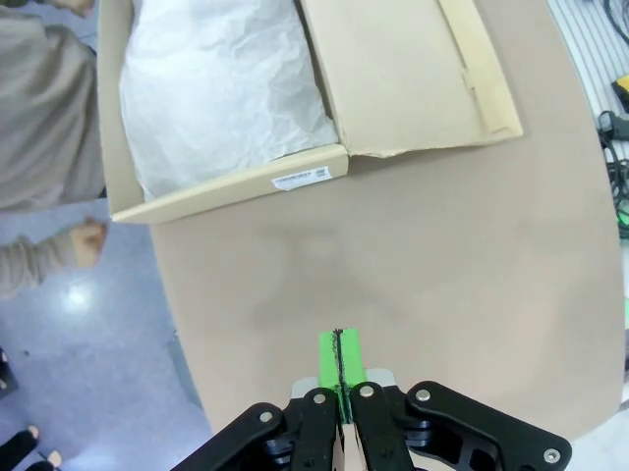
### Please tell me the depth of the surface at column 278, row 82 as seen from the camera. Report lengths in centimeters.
30.3

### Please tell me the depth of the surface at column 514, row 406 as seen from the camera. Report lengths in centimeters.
39.4

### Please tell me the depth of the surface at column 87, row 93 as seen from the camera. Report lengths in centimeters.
43.6

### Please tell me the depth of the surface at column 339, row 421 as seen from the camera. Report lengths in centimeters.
9.5

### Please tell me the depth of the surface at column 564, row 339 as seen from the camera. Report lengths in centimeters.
38.7

